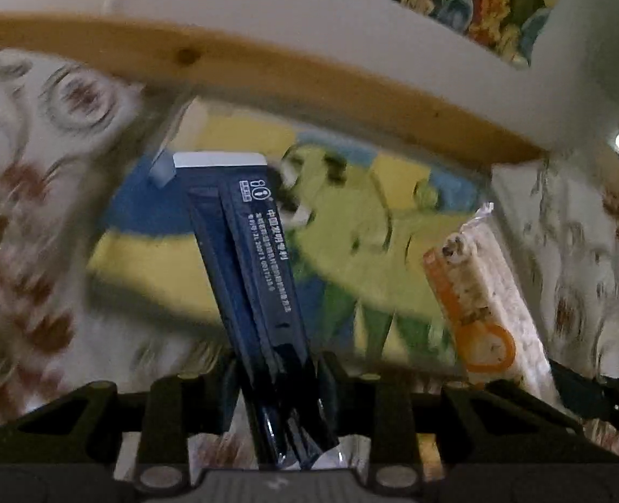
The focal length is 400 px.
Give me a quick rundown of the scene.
A dark gripper at the bottom of the view has a shiny dark blue packet with white Chinese text between its jaws. Behind it is a blue and yellow item printed with a green cartoon creature, lying on floral fabric, with a pale wrapped bar with orange markings to the right. A wooden strip and a pale surface run across the top.
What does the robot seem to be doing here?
Picking up or placing a packet.
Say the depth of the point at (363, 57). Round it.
17 inches
